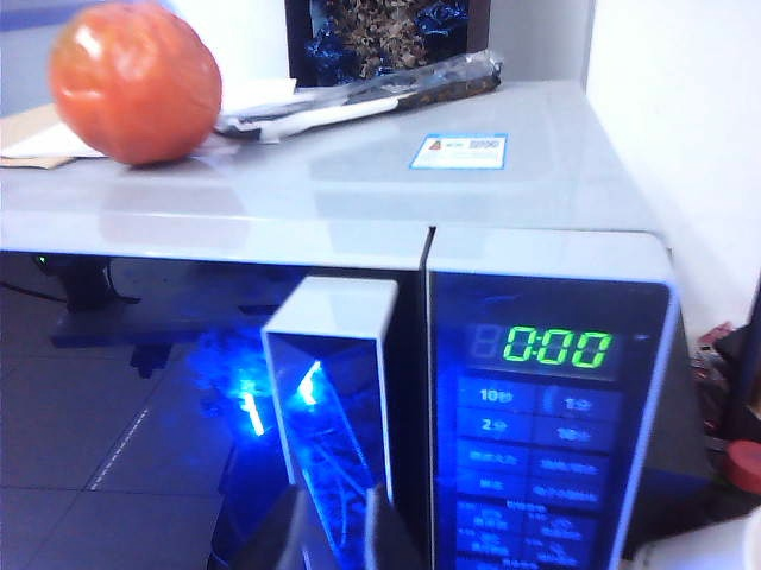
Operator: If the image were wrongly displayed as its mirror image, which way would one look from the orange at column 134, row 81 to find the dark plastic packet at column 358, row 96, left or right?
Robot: Left.
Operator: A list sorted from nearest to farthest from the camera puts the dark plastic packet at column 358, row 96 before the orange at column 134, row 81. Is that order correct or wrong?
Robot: Wrong.
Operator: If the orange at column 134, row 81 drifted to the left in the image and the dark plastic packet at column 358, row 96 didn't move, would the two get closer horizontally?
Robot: No.
